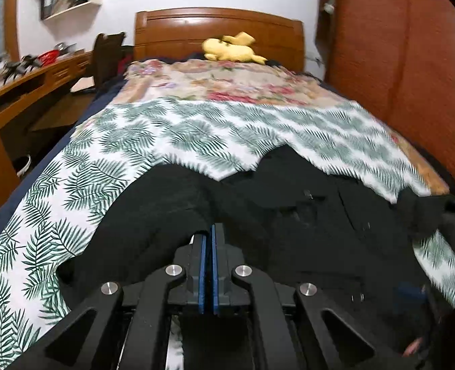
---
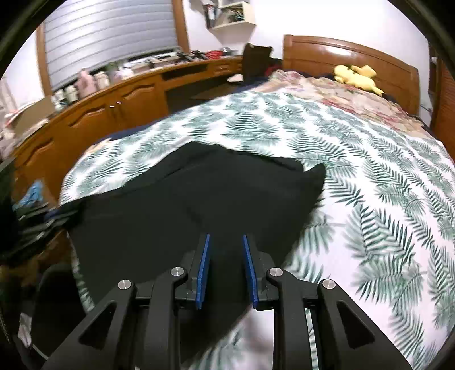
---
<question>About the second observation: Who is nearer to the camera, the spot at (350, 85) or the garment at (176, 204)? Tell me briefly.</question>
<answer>The closer one is the garment at (176, 204).</answer>
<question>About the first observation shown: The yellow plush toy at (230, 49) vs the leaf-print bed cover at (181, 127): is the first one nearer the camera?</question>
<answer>no</answer>
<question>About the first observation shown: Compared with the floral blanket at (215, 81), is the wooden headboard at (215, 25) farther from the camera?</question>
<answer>yes</answer>
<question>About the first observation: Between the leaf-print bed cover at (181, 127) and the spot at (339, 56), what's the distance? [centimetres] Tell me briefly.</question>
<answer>Roughly 132.3 centimeters in a straight line.</answer>
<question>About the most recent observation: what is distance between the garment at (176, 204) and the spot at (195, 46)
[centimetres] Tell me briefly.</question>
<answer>~195.6 centimeters</answer>
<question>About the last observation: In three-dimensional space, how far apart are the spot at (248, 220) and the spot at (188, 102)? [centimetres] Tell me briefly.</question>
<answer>Somewhere around 136.3 centimeters.</answer>
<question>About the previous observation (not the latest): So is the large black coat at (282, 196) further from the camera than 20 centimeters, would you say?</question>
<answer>yes</answer>
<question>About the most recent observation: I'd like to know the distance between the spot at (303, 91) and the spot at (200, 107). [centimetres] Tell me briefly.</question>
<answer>That's roughly 61.7 centimeters.</answer>
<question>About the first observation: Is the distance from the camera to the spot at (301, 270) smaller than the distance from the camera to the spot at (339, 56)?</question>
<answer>yes</answer>
